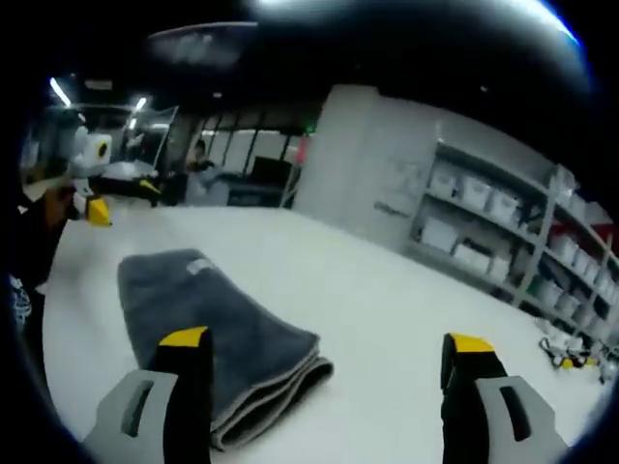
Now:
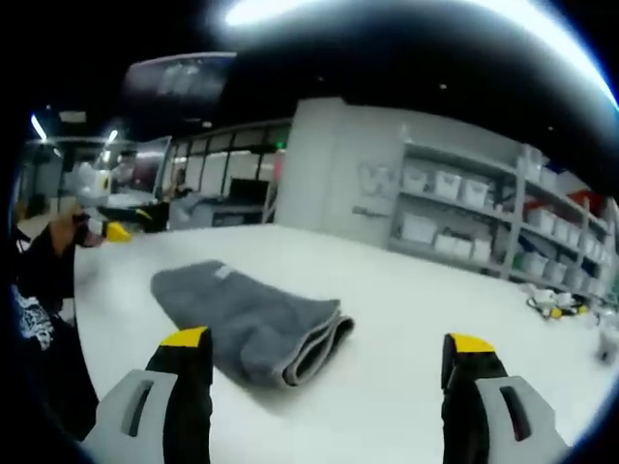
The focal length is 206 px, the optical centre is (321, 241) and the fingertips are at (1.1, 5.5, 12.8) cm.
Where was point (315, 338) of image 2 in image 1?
[268, 393]
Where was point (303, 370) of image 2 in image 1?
[241, 431]
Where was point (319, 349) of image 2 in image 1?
[272, 405]
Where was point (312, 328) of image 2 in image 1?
[273, 374]
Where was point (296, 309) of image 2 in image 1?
[264, 336]
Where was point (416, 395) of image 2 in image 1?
out of view
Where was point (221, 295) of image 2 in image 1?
[185, 298]
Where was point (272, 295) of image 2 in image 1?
[243, 309]
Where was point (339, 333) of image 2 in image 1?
[310, 382]
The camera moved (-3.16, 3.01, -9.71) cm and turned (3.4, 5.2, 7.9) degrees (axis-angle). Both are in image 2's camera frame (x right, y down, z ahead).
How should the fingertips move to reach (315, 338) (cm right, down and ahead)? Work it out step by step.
Match in image 1: (268, 393)
Lens distortion: too large to triangulate
Estimated depth ≈ 21.9 cm
Right of the camera ≈ -0.6 cm
Down from the camera ≈ 11.3 cm
From the fingertips = (right, down, depth) - fingertips = (-0.6, 11.3, 21.9) - (1.1, 5.5, 12.8) = (-1.7, 5.8, 9.1) cm
Would closing now pinch that exact spot? no
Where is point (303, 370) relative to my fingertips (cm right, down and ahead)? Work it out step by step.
Match in image 1: (241, 431)
Lens distortion: too large to triangulate
Estimated depth ≈ 18.9 cm
Right of the camera ≈ -2.0 cm
Down from the camera ≈ 13.9 cm
From the fingertips = (right, down, depth) - fingertips = (-2.0, 13.9, 18.9) - (1.1, 5.5, 12.8) = (-3.1, 8.4, 6.1) cm
Would closing now pinch that exact spot? no
